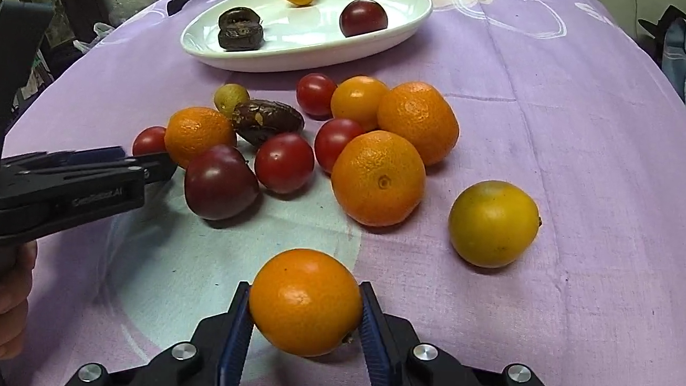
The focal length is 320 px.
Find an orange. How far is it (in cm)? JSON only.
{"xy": [305, 302], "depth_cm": 9.6}
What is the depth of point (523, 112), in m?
0.183
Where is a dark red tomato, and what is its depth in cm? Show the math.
Location: (284, 163)
Edge pixels: (263, 185), (306, 142)
Apparent size = sqrt((306 - 263)^2 + (185 - 142)^2) = 61 px
Real size ≈ 3.1 cm
Distance from the camera = focal length * real size / apparent size = 320 * 3.1 / 61 = 16.3 cm
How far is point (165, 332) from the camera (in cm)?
13.7
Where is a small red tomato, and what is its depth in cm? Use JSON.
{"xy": [314, 92], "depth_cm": 19.9}
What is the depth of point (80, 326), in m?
0.145
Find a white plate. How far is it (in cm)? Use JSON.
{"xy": [299, 37], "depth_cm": 28.6}
